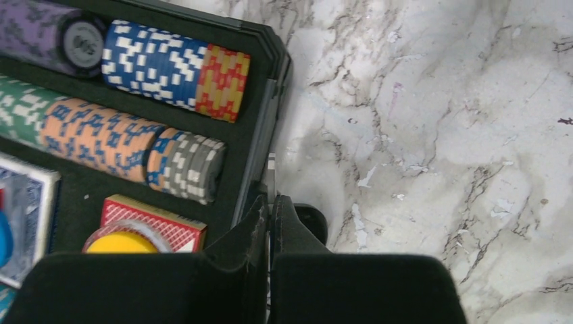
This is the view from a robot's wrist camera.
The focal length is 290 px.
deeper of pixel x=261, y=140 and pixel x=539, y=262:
Pixel x=539, y=262
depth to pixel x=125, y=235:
165 mm
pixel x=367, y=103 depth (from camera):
203 mm
